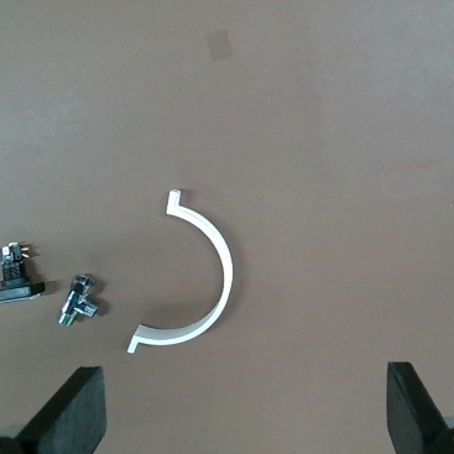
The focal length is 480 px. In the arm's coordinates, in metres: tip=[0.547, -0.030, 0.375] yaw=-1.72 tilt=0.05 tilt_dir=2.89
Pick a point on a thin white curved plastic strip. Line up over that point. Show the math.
Thin white curved plastic strip: pixel (152, 337)
Going straight down, the gripper lands at: (271, 203)
Error right in the picture ≈ -0.138 m
Error up in the picture ≈ -0.151 m
Picture right, in the arm's axes = (cos(yaw), sin(yaw)) = (cos(-1.72), sin(-1.72)) = (-0.149, -0.989)
Picture up, in the arm's axes = (-sin(yaw), cos(yaw)) = (0.989, -0.149)
Move = error right * picture right + error up * picture up = -0.138 * (-0.149, -0.989) + (-0.151) * (0.989, -0.149) = (-0.129, 0.159) m
New position = tip + move = (0.547, -0.030) + (-0.129, 0.159) = (0.418, 0.129) m
Distance to move = sqrt((-0.129)^2 + 0.159^2) = 0.205 m
Lined up already (within 0.02 m)? 0.205 >= 0.02, so no
